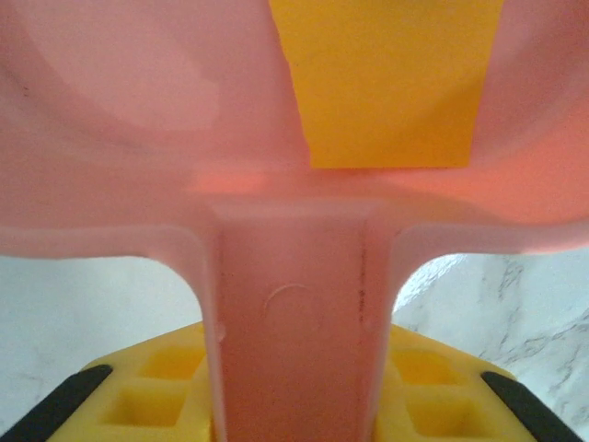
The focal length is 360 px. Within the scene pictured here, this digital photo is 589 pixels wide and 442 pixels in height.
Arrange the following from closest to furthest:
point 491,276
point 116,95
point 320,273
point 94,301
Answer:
point 320,273 < point 116,95 < point 94,301 < point 491,276

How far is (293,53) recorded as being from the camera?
0.067 metres

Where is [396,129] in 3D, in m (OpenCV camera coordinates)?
(0.021, -0.018, 0.072)

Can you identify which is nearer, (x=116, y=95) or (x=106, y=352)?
(x=116, y=95)

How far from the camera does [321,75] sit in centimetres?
6.9

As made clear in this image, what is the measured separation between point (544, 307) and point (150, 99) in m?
0.235

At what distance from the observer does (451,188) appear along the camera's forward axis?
0.220 feet

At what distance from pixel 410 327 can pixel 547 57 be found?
162mm

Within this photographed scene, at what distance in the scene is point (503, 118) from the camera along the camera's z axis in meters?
0.073

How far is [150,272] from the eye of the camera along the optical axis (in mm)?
181

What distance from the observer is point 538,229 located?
54mm

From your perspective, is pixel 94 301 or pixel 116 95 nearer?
pixel 116 95

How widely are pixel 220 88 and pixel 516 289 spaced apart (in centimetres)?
20.7

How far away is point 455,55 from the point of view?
0.068 metres

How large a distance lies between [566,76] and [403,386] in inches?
2.60

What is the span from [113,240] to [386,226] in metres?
0.039

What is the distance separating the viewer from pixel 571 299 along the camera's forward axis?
0.210 m

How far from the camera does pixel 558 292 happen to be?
208 mm

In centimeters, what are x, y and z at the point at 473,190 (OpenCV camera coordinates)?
(3.3, -0.5, 6.6)

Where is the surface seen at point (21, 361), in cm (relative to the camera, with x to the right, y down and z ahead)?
(-13.8, 7.2, 18.1)

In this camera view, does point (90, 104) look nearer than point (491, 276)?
Yes

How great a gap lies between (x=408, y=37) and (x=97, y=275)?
0.175 metres

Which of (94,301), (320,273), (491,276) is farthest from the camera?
(491,276)
